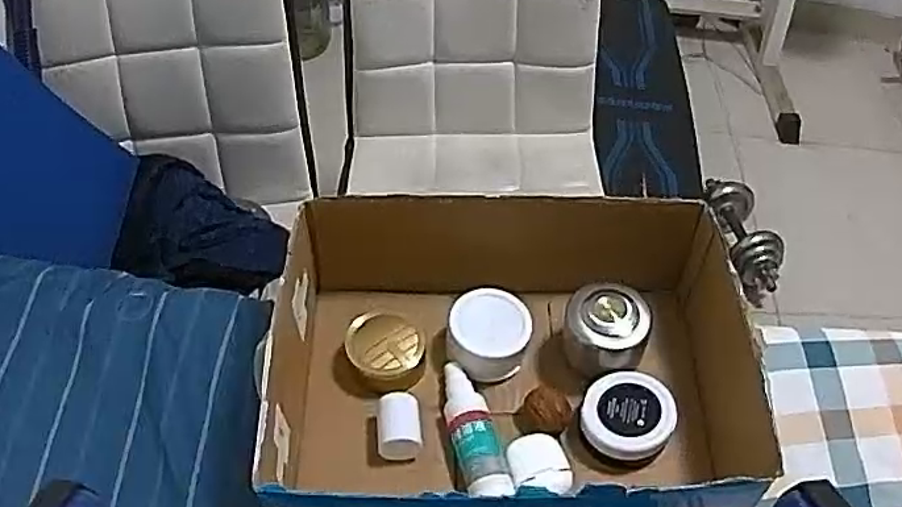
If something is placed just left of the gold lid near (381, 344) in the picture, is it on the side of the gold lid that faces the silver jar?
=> no
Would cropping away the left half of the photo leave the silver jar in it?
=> yes
